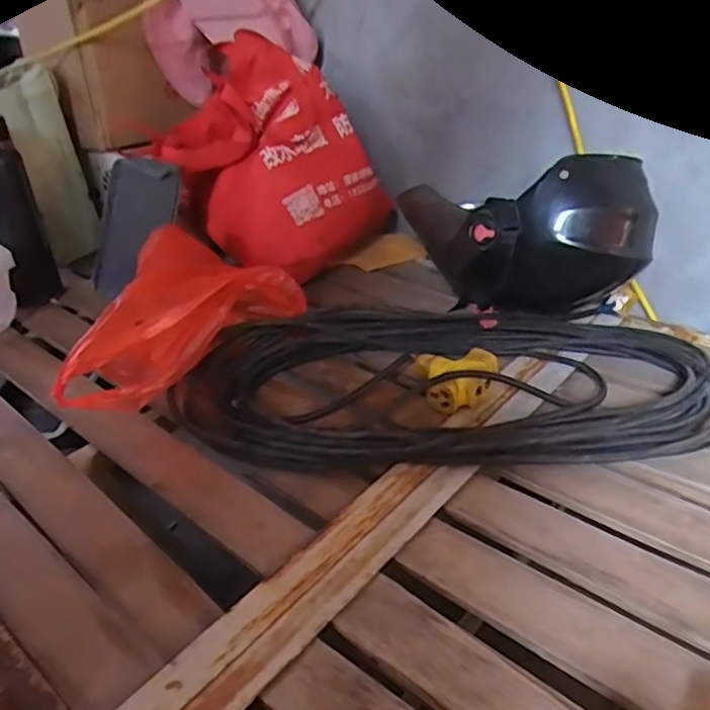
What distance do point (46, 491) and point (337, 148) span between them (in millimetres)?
604

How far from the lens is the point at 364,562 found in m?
0.499

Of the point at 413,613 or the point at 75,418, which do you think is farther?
the point at 75,418

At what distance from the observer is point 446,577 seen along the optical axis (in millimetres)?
485

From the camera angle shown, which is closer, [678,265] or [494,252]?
[494,252]

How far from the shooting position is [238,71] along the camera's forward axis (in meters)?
0.867

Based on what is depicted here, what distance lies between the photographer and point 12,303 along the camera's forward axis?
33.43 inches

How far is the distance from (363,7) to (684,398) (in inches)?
31.64

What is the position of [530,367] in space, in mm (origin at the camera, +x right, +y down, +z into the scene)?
(208, 15, 726)

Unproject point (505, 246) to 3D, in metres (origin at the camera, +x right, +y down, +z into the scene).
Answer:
(0.176, -0.128, 0.720)

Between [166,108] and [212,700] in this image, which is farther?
[166,108]

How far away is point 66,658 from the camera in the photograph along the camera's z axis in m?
0.432

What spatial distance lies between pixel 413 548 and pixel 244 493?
0.165 meters

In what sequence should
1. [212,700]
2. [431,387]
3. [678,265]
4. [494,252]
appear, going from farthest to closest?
1. [678,265]
2. [494,252]
3. [431,387]
4. [212,700]

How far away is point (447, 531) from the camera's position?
0.523 metres

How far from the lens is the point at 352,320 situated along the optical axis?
2.508ft

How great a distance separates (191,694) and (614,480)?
0.389 metres

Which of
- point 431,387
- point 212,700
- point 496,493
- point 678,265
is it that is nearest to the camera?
point 212,700

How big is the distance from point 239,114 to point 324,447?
0.552 m

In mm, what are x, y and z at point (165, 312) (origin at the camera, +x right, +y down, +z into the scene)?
(-189, -43, 610)

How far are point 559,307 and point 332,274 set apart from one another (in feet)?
1.153

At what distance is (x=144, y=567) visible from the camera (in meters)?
0.509

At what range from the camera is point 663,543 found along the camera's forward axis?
1.662 ft
